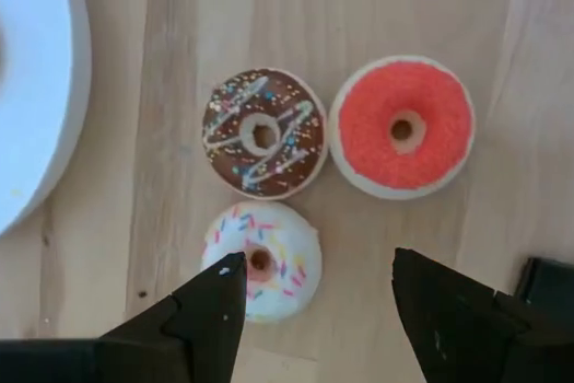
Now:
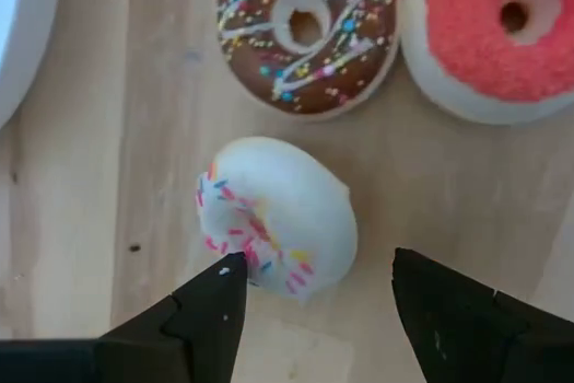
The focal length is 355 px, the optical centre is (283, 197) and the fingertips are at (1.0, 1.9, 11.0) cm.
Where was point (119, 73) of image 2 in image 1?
[130, 161]
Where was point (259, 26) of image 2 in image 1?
[231, 140]
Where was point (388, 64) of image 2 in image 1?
[321, 163]
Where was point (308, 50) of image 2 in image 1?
[266, 153]
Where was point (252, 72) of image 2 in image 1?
[227, 171]
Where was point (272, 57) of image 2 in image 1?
[241, 160]
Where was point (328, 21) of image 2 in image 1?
[278, 134]
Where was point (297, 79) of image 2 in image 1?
[259, 175]
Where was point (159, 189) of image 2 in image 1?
[161, 248]
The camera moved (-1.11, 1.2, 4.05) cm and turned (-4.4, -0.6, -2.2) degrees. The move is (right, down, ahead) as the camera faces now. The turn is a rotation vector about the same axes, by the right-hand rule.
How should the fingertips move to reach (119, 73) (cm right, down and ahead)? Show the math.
Match in image 1: (130, 161)
Lens distortion: small
With the camera's turn undone = (130, 161) rotated by (4.4, 0.6, 2.2) degrees = (135, 128)
Disparity in y = 128 - 73 = 55 px
Pixels from centre = 128 - 197 = -69 px
Depth = (focal length * move down - pixels from centre * move ahead) / disparity = (355 * 1.2 - (-69) * 4.05) / 55 = (426 - (-279.45)) / 55 = 705.45 / 55 = 12.8 cm
Right of the camera = (x - centre x) * depth / focal length = (119 - 283) * 12.8 / 355 = -5.9 cm
Down from the camera = (y - centre y) * depth / focal length = (73 - 197) * 12.8 / 355 = -4.5 cm
From the fingertips = (right, down, depth) - fingertips = (-5.9, -4.5, 12.8) - (1.0, 1.9, 11.0) = (-6.9, -6.4, 1.8) cm
Between the fingers? no
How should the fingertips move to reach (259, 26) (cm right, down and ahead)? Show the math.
Match in image 1: (231, 140)
Lens distortion: small
With the camera's turn undone = (231, 140) rotated by (4.4, 0.6, 2.2) degrees = (237, 110)
Disparity in y = 110 - 26 = 84 px
Pixels from centre = 110 - 197 = -87 px
Depth = (focal length * move down - pixels from centre * move ahead) / disparity = (355 * 1.2 - (-87) * 4.05) / 84 = (426 - (-352.35)) / 84 = 778.35 / 84 = 9.3 cm
Right of the camera = (x - centre x) * depth / focal length = (259 - 283) * 9.3 / 355 = -0.6 cm
Down from the camera = (y - centre y) * depth / focal length = (26 - 197) * 9.3 / 355 = -4.5 cm
From the fingertips = (right, down, depth) - fingertips = (-0.6, -4.5, 9.3) - (1.0, 1.9, 11.0) = (-1.6, -6.4, -1.7) cm
Between the fingers? no
